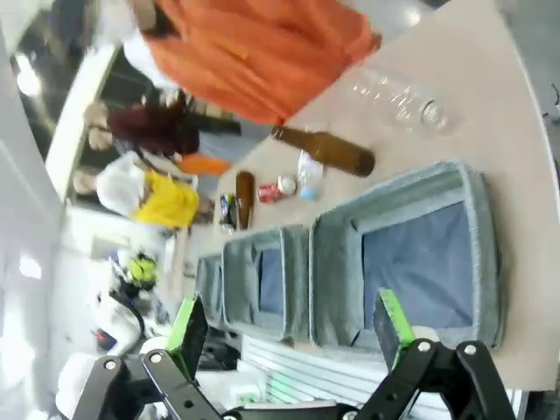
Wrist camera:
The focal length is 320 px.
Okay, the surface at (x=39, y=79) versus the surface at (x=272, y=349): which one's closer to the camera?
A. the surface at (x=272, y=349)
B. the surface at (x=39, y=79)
A
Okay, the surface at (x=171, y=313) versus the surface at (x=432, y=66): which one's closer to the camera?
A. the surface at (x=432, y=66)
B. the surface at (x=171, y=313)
A
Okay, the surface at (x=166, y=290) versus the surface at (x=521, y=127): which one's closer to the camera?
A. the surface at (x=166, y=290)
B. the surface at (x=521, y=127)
B
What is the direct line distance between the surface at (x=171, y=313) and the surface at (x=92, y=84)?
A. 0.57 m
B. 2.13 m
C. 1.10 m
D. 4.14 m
D
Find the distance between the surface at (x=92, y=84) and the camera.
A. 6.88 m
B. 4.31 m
B
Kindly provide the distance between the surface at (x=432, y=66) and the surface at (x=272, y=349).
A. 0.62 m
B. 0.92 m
B
